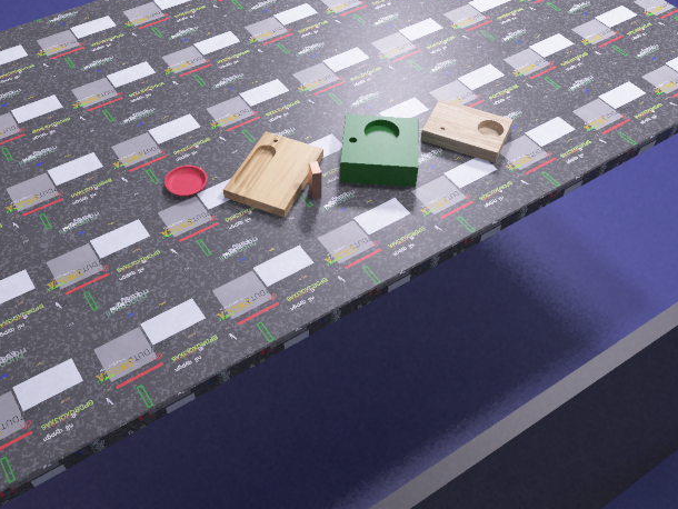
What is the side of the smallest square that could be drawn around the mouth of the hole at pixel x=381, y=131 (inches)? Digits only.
2.1
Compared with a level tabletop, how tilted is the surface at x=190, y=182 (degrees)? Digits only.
0
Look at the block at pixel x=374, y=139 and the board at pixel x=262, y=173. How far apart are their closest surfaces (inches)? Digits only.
1.1
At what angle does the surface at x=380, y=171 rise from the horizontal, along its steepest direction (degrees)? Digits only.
90
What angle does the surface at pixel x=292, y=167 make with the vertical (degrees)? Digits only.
90
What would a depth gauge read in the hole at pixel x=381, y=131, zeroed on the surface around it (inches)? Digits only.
0.4
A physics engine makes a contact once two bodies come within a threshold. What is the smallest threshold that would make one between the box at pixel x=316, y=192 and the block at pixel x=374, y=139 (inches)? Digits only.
1.3
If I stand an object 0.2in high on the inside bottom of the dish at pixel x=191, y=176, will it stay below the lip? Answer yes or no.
yes
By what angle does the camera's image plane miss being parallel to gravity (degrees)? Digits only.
51
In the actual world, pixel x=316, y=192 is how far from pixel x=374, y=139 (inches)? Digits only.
5.1
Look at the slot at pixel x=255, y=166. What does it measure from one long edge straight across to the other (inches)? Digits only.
1.2
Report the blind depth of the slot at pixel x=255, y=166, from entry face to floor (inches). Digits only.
0.3
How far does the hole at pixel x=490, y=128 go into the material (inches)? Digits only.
0.6
